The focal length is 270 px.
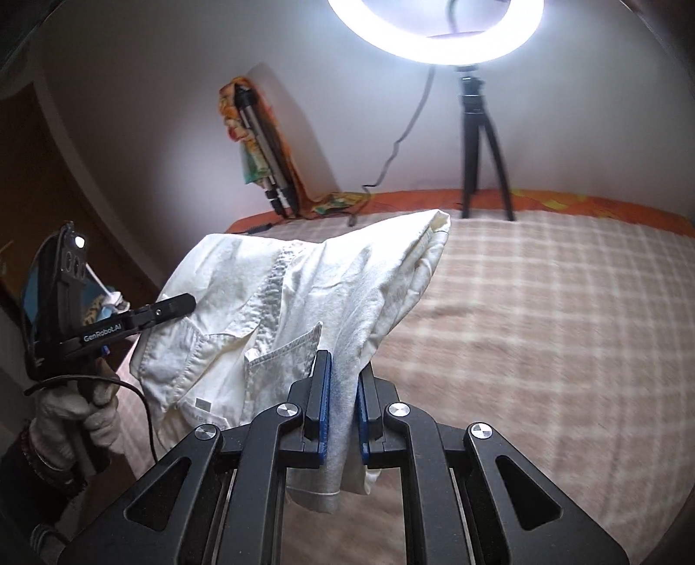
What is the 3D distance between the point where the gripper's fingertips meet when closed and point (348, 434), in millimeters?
39

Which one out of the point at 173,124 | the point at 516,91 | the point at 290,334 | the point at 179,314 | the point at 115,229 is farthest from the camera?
the point at 115,229

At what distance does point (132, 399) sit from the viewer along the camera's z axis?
36.6 centimetres

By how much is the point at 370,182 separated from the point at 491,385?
43.3 cm

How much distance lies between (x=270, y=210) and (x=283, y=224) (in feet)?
0.452

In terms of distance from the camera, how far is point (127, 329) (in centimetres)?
14.3

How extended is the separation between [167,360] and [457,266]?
0.317 metres

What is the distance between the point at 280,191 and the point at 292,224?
0.277 feet

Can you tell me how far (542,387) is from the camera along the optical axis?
17.5cm

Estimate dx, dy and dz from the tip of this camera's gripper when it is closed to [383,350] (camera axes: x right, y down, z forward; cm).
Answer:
(4.2, 2.7, 14.1)

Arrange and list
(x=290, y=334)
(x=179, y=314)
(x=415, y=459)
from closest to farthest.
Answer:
(x=415, y=459)
(x=290, y=334)
(x=179, y=314)

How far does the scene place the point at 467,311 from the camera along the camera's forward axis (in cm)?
26.1

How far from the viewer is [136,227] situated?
116.8 cm

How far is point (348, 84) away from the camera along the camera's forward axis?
357mm

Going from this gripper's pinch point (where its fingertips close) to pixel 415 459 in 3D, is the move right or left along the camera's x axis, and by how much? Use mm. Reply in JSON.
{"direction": "right", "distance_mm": 18}

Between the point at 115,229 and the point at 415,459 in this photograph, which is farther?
the point at 115,229

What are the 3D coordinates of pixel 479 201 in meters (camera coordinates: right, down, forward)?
(0.222, -0.141, 0.378)

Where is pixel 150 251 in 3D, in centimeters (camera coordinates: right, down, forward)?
(-117.9, -22.6, 134.0)

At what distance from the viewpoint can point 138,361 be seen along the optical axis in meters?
0.161

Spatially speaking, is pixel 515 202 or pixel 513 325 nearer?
pixel 513 325

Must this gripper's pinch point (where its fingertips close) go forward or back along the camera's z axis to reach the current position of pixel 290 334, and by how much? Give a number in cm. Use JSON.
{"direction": "forward", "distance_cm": 2.8}

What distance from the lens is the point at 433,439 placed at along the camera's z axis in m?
0.065

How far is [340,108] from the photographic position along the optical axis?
1.308ft

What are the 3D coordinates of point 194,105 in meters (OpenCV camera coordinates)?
(-0.362, -0.451, 0.472)

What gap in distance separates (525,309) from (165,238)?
1.394 m

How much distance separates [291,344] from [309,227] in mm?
393

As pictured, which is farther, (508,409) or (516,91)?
(516,91)
